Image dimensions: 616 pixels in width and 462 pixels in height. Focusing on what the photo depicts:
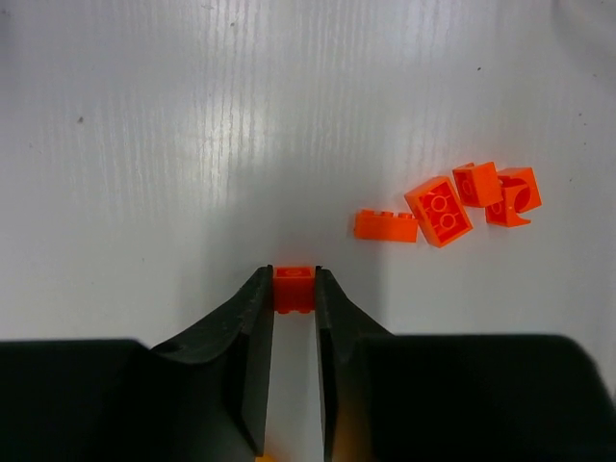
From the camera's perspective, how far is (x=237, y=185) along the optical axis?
0.479ft

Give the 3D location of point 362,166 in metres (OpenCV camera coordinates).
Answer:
(0.020, -0.026, 0.151)

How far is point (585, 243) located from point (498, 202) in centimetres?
5.4

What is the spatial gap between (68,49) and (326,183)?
104mm

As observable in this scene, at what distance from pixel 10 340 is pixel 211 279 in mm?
80

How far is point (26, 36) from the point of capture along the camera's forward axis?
0.131m

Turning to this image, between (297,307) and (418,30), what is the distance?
0.117m

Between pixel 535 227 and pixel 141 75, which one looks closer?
pixel 141 75

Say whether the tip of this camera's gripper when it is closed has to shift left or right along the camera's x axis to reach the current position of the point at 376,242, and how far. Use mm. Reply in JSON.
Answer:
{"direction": "right", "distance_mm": 34}

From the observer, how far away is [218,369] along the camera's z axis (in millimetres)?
65

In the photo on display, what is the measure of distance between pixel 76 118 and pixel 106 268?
5.6cm

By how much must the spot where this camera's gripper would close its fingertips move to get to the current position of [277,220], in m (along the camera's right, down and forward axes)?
(-0.007, -0.023, 0.001)

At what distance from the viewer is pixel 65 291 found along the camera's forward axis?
144 mm

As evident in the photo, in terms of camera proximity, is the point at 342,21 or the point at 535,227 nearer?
the point at 342,21

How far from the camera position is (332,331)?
0.084 meters

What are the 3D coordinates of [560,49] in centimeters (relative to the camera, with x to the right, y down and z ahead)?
(10.2, -7.4, 15.3)

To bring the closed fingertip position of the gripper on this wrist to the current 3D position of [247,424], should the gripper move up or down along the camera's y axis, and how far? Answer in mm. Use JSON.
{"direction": "down", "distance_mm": 28}

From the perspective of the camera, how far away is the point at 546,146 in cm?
15.8

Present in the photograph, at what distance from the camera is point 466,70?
0.150 m

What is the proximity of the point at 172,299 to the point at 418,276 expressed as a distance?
0.332ft

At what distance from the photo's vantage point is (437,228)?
0.493ft

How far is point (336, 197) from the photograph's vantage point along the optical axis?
5.95 inches

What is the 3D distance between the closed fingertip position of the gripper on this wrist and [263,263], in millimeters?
14

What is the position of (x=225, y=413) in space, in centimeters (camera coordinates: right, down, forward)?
(-1.6, 3.4, 6.9)

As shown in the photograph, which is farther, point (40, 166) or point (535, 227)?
point (535, 227)
